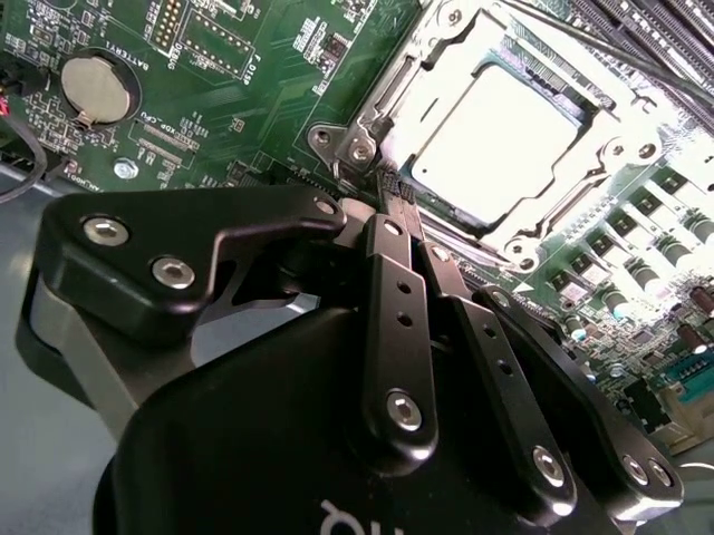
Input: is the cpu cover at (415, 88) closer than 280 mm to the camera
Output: Yes
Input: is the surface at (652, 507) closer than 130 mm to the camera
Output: Yes
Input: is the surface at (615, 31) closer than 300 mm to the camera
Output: Yes
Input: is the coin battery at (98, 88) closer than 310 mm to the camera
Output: Yes
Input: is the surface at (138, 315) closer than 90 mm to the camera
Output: Yes
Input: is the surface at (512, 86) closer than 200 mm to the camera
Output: Yes
